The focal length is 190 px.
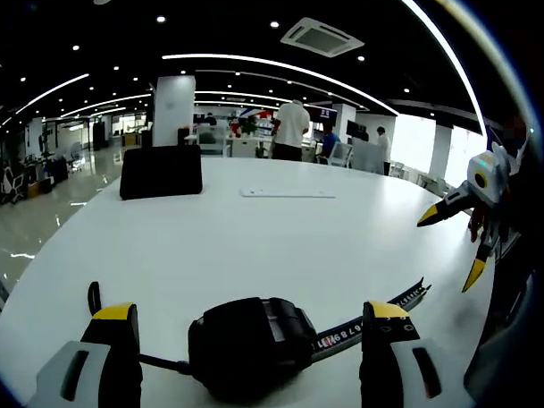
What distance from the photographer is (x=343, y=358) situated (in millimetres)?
128

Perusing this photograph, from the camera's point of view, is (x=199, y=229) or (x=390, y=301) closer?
(x=390, y=301)

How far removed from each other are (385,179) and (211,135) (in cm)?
256.9

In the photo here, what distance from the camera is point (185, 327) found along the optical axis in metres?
0.141

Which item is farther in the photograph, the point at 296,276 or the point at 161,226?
the point at 161,226

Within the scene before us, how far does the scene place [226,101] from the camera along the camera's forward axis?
18.071 feet

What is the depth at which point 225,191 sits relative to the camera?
495mm

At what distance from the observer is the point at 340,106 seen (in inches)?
234.82

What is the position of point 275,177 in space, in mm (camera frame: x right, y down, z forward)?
(13, -97, 696)

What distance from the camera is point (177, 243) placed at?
26.0 cm

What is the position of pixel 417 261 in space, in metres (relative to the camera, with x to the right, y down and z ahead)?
(0.298, 0.110, 0.288)

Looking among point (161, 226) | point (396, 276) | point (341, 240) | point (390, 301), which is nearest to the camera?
point (390, 301)

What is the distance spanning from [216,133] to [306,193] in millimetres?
2672

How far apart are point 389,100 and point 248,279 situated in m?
6.581

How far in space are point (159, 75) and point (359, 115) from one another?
729.2 cm

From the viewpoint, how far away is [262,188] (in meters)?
0.556

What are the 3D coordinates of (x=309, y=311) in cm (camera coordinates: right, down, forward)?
(4.3, 11.8, 18.3)

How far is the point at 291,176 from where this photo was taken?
2.418 ft

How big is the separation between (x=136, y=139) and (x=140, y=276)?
6086 millimetres

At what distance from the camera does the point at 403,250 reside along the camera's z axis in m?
0.321

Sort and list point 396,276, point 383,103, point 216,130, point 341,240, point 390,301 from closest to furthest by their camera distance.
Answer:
point 390,301 < point 396,276 < point 341,240 < point 216,130 < point 383,103

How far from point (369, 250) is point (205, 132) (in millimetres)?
3040

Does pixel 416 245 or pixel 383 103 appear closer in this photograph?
pixel 416 245
